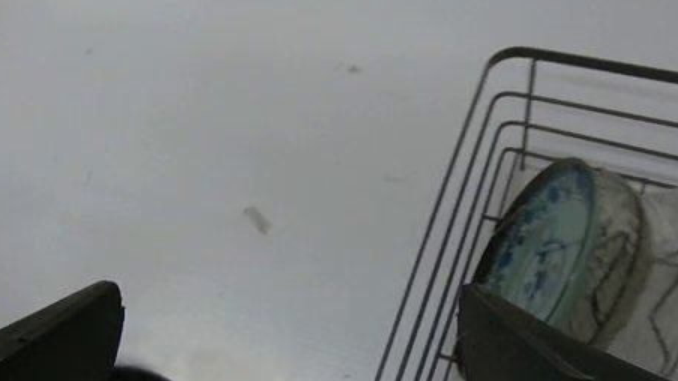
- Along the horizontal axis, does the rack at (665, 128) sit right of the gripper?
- Yes
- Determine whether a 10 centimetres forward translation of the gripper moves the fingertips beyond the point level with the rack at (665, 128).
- No
